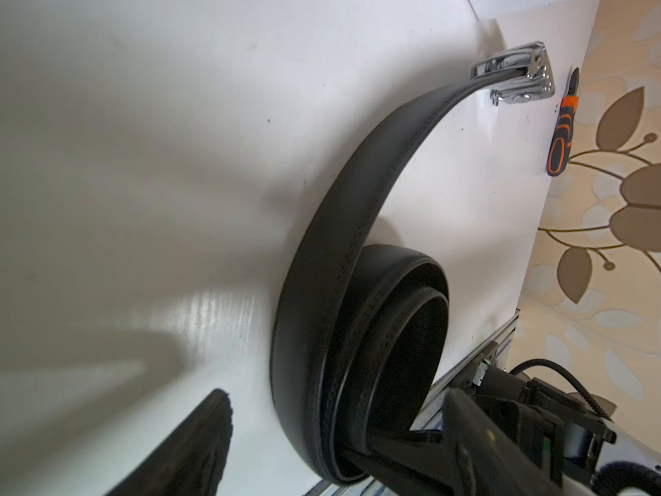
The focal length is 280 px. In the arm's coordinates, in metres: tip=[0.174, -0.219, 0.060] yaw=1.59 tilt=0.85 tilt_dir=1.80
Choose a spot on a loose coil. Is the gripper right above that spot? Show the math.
Loose coil: pixel (354, 327)
Spot straight below the gripper: (260, 342)
Offset right in the picture ≈ 0.024 m
Offset up in the picture ≈ 0.011 m
Picture right, in the arm's axes = (cos(yaw), sin(yaw)) = (cos(1.59), sin(1.59)) = (-0.019, 1.000)
Picture up, in the arm's axes = (-sin(yaw), cos(yaw)) = (-1.000, -0.019)
Move = offset right × picture right + offset up × picture up = 0.024 × (-0.019, 1.000) + 0.011 × (-1.000, -0.019) = (-0.011, 0.024) m
Goal = tip + move = (0.174, -0.219) + (-0.011, 0.024) = (0.163, -0.195) m
Distance to move = √((-0.011)² + 0.024²) = 0.026 m
Lined up (within 0.02 m)? 0.026 ≥ 0.02, so no
